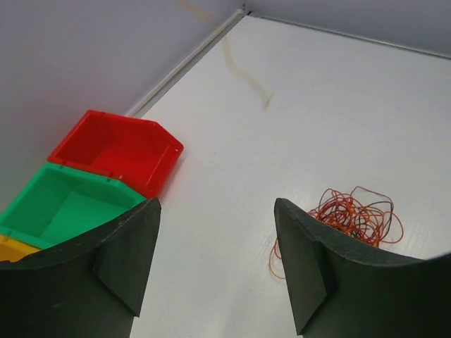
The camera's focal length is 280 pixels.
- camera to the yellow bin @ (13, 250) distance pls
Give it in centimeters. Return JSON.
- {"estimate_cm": 36.8}
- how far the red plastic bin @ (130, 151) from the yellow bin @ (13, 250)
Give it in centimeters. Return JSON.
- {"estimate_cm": 24.0}
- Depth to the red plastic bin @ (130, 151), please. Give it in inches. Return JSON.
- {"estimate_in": 20.8}
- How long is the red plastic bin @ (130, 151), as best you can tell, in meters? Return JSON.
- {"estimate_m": 0.184}
